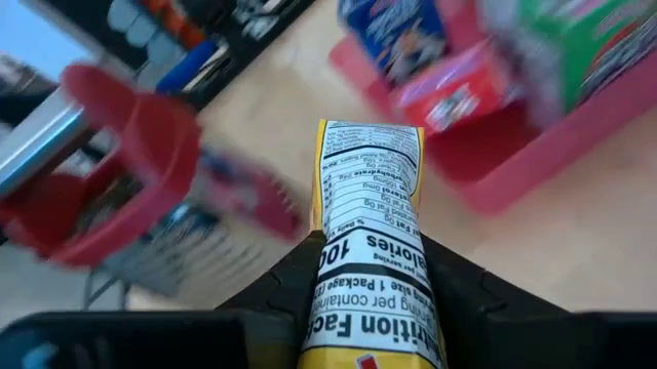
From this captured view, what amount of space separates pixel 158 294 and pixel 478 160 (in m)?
0.286

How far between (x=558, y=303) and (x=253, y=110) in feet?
1.604

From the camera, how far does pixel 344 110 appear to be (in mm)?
427

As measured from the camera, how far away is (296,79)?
0.532m

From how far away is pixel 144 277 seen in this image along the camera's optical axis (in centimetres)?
23.8

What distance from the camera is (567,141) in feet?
0.714

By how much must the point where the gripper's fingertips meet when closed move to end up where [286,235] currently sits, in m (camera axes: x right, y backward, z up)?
(-0.044, -0.143, -0.018)

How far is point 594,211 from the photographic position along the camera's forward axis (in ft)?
0.736

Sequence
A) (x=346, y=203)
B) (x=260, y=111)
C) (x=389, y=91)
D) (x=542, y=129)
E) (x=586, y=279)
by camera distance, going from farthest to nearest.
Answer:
(x=260, y=111) > (x=389, y=91) > (x=542, y=129) > (x=586, y=279) > (x=346, y=203)

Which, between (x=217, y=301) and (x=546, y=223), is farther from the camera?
(x=217, y=301)

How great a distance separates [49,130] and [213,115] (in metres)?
0.463

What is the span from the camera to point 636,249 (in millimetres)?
203

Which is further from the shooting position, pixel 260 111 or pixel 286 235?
pixel 260 111

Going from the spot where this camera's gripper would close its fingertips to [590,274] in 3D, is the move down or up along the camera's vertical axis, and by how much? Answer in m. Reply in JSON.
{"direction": "down", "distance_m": 0.037}

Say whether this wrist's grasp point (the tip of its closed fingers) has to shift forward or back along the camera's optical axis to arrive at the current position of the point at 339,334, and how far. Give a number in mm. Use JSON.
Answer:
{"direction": "back", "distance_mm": 47}

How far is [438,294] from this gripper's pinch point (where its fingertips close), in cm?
3.7

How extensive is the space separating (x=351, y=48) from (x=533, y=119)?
21.3 centimetres

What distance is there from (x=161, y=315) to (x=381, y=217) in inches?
2.32

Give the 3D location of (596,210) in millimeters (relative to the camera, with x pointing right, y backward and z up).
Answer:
(181, -224, -16)

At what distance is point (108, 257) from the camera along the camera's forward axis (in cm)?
21.6

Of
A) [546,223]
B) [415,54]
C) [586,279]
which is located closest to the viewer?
[586,279]

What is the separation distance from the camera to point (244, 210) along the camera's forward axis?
0.742 feet

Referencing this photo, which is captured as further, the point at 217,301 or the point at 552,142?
the point at 217,301

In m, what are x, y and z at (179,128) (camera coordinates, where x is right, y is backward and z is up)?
(-0.090, -0.196, 0.034)

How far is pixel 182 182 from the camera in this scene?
0.190 m

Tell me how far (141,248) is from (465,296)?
21.4 centimetres

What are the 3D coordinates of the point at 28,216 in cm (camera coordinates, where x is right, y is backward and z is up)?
(-18.2, -19.8, -1.8)
